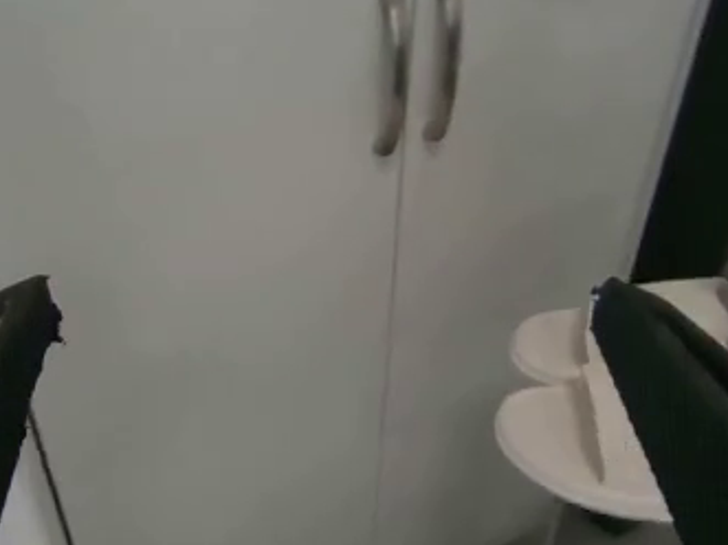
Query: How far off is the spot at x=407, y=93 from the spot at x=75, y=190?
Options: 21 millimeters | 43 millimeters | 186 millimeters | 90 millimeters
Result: 186 millimeters
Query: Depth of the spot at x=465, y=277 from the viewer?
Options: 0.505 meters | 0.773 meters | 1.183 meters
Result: 0.505 meters
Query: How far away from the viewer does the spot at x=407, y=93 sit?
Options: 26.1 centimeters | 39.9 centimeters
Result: 39.9 centimeters
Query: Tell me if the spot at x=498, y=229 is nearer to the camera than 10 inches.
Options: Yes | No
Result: No
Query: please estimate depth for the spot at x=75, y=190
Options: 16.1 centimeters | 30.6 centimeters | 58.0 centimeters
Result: 30.6 centimeters
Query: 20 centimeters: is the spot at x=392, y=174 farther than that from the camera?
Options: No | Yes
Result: Yes
